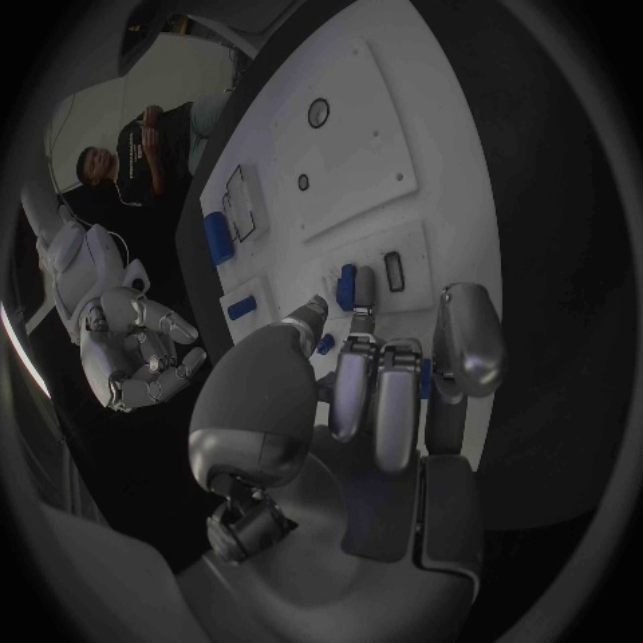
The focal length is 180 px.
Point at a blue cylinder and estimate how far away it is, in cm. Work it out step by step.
Position in the image: (217, 233)
Edge pixels: (212, 213), (224, 262)
Span in the image = √((224 − 212)² + (262 − 213)²) = 50 px
Physical span ≈ 6.1 cm
Distance = focal length × physical span / span in the image = 180 × 6.1 / 50 = 22.0 cm
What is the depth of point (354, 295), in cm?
13.1
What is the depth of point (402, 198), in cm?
11.1
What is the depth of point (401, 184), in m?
0.102
